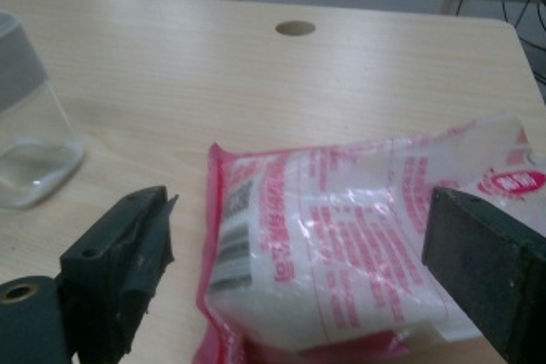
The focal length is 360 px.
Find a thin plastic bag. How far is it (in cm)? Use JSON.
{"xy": [321, 295], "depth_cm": 14.0}
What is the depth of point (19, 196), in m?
0.251
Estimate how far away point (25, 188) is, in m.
0.250
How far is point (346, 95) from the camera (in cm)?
32.9
